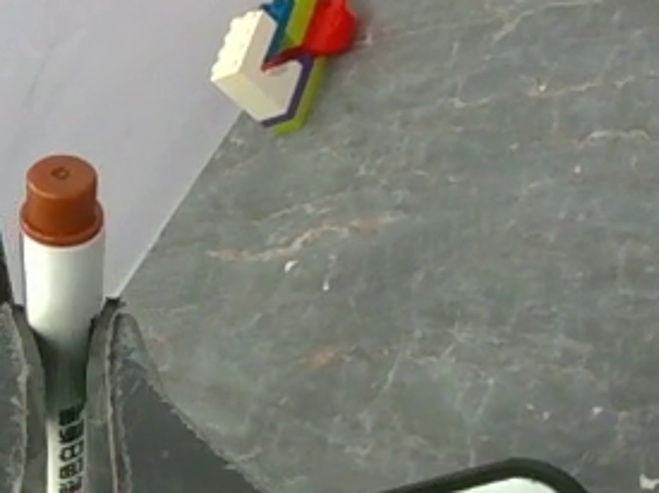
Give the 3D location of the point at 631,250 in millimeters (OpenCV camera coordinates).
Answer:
(149, 1, 581)

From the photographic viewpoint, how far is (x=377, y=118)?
0.78 m

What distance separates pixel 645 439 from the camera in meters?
0.52

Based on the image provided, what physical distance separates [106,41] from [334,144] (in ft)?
0.82

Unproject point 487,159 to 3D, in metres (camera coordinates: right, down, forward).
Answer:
(0.094, -0.055, 0.687)

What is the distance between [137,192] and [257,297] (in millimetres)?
252

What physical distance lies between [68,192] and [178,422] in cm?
3.2

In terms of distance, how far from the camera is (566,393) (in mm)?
557

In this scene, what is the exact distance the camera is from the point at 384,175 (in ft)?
2.43

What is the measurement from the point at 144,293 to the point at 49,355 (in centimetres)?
75.2

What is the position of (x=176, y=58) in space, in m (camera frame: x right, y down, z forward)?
(-0.143, -0.174, 0.951)

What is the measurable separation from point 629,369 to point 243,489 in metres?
0.48

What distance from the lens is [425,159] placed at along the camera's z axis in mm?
725

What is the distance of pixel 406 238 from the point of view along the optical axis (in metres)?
0.69

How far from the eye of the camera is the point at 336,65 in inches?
33.76

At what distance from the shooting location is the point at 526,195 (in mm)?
648

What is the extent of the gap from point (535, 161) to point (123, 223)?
42.7 cm

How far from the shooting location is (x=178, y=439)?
9.4cm
